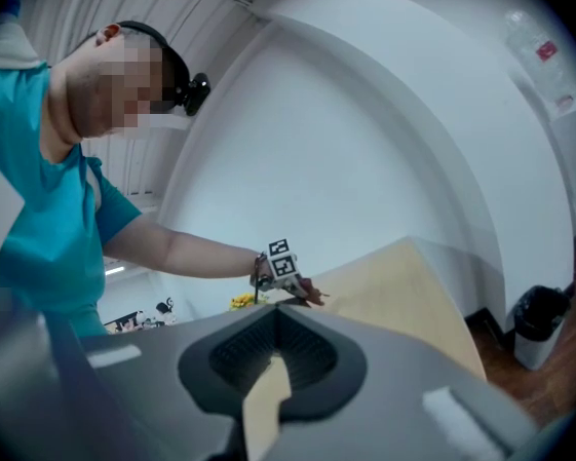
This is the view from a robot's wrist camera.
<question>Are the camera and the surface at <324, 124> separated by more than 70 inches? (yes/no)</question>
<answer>no</answer>
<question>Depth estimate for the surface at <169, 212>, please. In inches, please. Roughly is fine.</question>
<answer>83 inches</answer>
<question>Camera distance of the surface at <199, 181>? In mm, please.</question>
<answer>1498 millimetres</answer>
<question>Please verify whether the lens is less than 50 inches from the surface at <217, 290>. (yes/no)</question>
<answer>no</answer>
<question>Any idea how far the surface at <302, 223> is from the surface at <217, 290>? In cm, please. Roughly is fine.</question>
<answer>154 centimetres</answer>
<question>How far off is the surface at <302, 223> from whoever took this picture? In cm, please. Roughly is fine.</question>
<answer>99 centimetres</answer>
